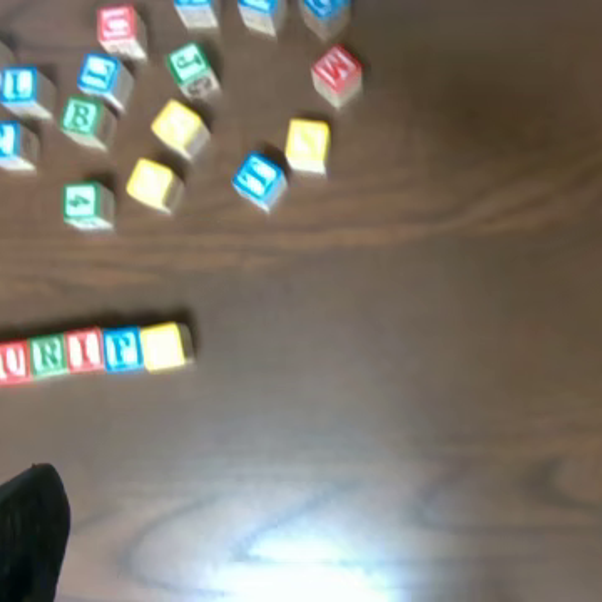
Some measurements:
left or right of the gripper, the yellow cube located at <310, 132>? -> Left
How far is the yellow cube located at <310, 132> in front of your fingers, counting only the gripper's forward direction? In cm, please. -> Around 36.7 centimeters
